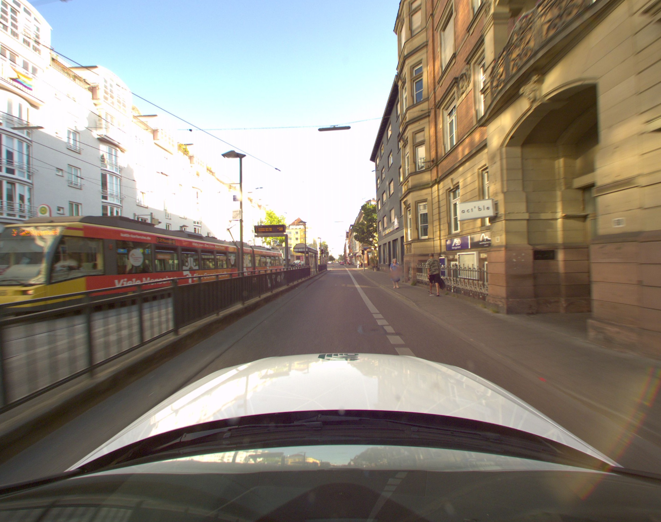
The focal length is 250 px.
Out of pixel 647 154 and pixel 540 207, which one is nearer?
pixel 647 154

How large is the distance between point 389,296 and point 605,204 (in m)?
7.58

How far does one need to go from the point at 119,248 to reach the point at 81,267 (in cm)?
115

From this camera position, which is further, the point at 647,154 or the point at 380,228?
the point at 380,228

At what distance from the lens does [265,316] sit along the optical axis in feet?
23.3

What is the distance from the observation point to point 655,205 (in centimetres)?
357

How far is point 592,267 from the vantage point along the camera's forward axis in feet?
14.4

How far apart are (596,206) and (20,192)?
2703 cm

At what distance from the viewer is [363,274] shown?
87.1 ft

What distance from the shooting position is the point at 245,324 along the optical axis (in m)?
6.27

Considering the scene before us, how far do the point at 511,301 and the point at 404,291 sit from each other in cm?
513

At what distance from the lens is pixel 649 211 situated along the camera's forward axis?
3632 millimetres

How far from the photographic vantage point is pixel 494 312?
267 inches

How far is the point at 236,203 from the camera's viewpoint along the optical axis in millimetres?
7397

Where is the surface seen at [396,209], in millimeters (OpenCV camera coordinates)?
(5540, -4454, 22171)

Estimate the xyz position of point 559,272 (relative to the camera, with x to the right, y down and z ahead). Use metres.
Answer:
(6.13, 0.35, 6.76)

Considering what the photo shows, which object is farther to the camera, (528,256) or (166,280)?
(166,280)

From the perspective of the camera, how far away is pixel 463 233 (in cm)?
1065

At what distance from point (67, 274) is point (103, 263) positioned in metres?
0.96

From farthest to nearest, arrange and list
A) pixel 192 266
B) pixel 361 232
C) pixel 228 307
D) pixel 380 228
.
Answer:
1. pixel 361 232
2. pixel 380 228
3. pixel 192 266
4. pixel 228 307

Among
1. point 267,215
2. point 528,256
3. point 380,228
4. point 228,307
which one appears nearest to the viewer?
point 228,307

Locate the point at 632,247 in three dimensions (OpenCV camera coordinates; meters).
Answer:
(4.56, -0.18, 3.79)

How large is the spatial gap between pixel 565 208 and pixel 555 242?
945 millimetres
